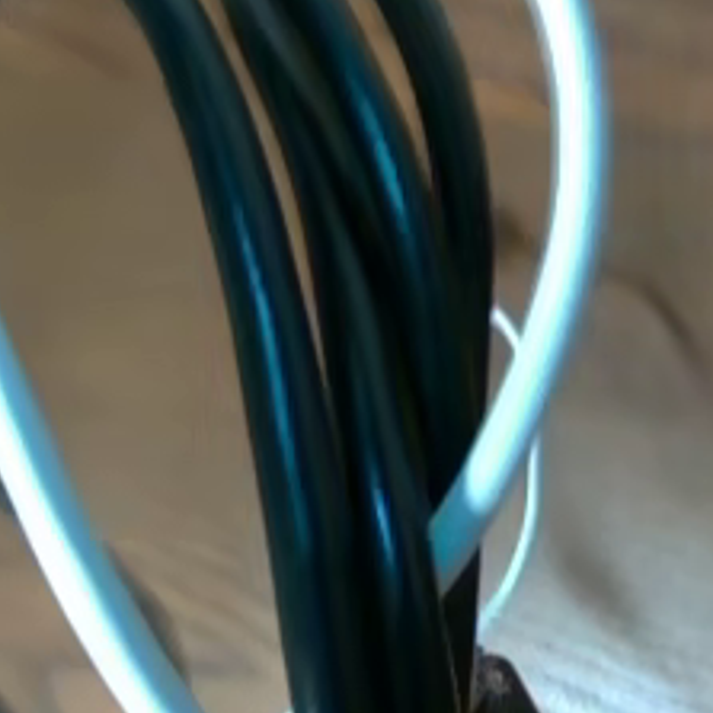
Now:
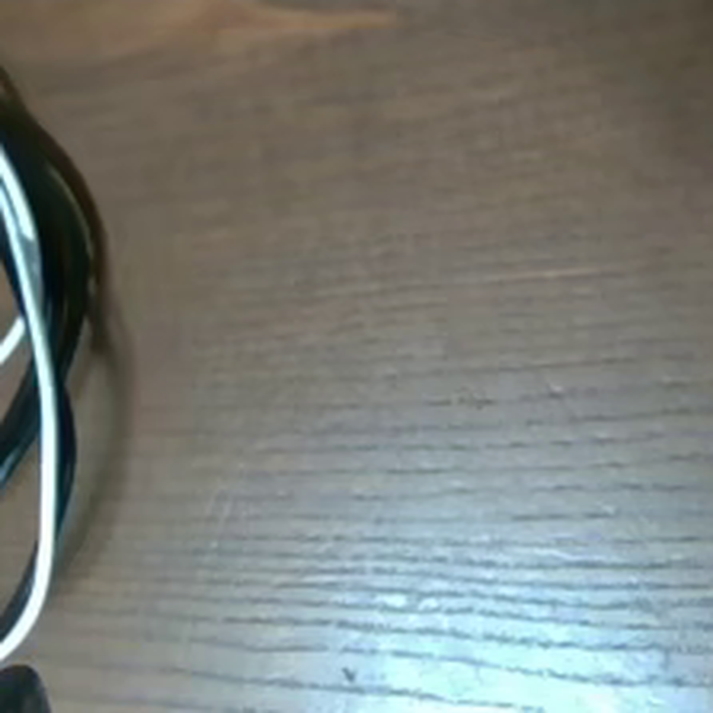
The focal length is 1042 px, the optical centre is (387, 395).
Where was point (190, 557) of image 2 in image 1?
[624, 586]
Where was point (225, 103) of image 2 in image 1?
out of view
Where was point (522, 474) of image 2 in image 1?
out of view
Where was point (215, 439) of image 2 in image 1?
[686, 489]
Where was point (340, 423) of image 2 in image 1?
out of view
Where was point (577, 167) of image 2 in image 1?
out of view
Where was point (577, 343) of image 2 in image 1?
out of view
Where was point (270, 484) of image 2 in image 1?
out of view
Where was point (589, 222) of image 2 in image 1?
out of view
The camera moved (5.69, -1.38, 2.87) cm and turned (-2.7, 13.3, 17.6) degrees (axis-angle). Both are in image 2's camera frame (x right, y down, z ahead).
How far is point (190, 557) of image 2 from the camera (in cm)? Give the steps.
Same point in image 1: (624, 586)
Lens distortion: small
With the camera's turn undone = (624, 586) rotated by (2.7, -13.3, -17.6) degrees = (418, 490)
Disparity in x = 418 - 190 = 228 px
Pixels from centre = 418 - 387 = 31 px
Depth = (focal length × move right - pixels from centre × move ahead) / disparity = (1042 × 5.69 - 31 × 2.87) / 228 = (5928.98 - 88.97) / 228 = 5840.01 / 228 = 25.6 cm
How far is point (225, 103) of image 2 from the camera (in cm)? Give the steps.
Same point in image 1: out of view, so can't triangulate
Estimated depth ≈ 23.6 cm
